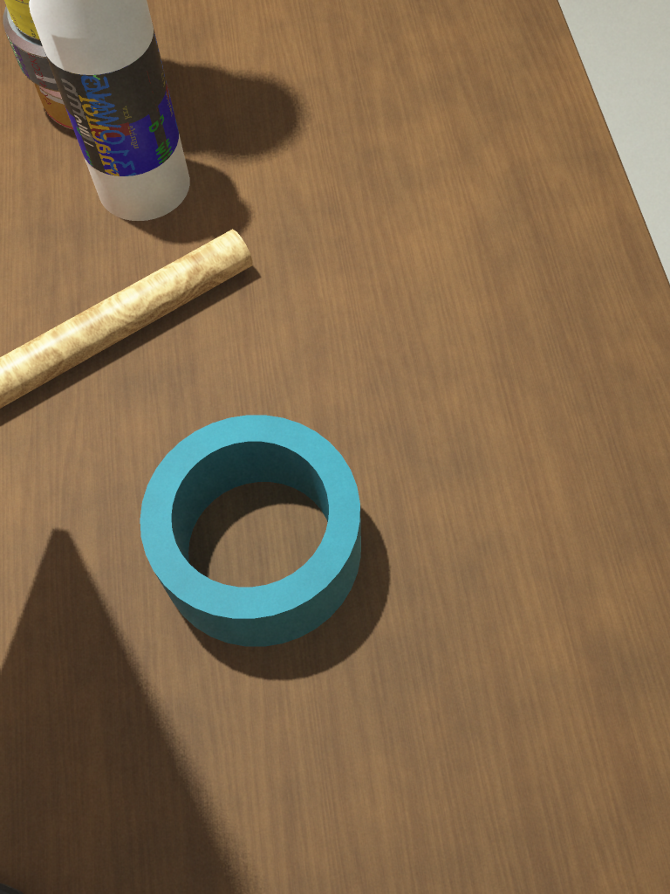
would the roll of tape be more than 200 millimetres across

Nope.

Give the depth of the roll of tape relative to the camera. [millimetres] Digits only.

487

